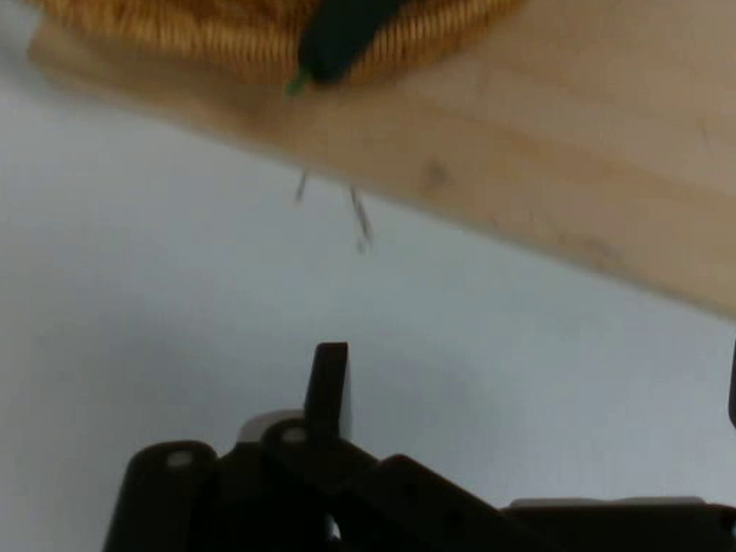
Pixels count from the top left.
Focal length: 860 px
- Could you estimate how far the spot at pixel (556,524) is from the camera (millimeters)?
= 116
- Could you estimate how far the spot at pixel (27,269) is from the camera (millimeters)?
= 364
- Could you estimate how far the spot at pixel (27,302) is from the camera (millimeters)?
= 361
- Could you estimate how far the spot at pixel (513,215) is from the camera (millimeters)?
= 360
